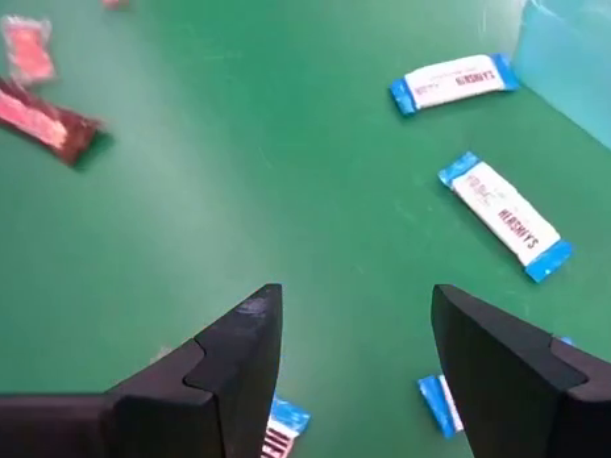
What length does the packet at (451, 80) have? (in cm) Just the number.
9

How do the packet at (451, 80) and the teal container compare, which is closer to the camera?
teal container

Compute the norm of the vector from the teal container at (576, 33) to the packet at (451, 80). (in cm) Just the number.
9

